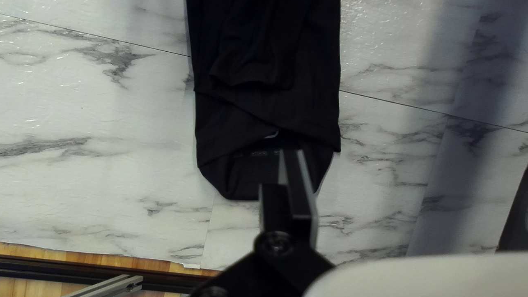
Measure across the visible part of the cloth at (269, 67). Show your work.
True span ≈ 18.7 cm
Edge pixels: (192, 67), (339, 67)
Span in pixels = 339 - 192 = 147 px
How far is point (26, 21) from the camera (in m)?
0.487
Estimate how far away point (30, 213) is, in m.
0.538
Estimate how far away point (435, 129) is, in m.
0.615
